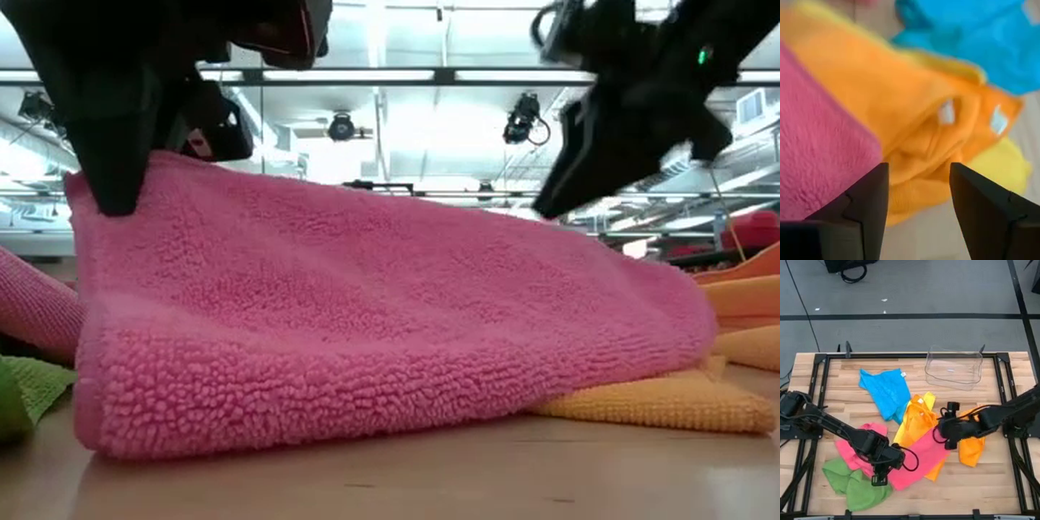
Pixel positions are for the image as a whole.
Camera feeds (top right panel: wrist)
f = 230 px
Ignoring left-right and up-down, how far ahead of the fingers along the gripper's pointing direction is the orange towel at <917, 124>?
About 3.0 inches.
